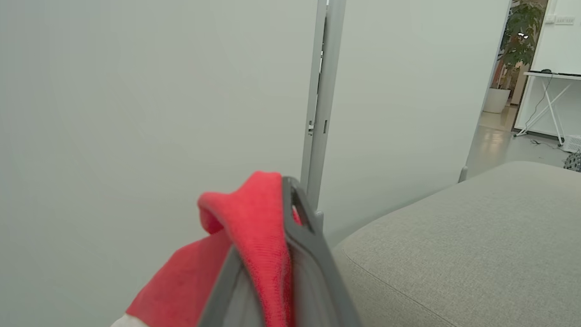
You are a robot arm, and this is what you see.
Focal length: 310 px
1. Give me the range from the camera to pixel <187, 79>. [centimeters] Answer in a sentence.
It's 53.5cm away.
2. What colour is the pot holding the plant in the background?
The pot holding the plant is white.
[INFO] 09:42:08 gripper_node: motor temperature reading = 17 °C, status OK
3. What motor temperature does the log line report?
17 °C
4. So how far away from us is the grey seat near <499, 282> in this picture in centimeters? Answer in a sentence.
The depth is 45.5cm.
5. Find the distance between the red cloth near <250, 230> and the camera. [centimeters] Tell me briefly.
Maybe 7.7cm.
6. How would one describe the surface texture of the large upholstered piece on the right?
It has a finely woven, lightly flecked fabric surface.
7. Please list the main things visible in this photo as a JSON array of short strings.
["cloth", "gripper", "upholstered seat", "partition panels", "potted plant", "table", "floor"]
